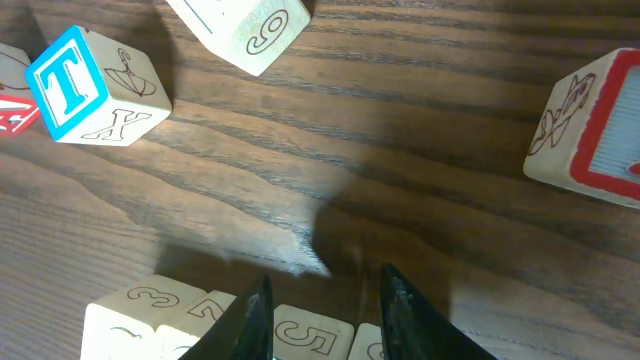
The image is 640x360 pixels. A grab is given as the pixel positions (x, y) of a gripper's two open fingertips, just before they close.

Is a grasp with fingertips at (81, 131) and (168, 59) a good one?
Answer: Yes

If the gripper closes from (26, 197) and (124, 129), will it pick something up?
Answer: No

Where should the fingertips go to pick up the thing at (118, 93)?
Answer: [[95, 157], [139, 27]]

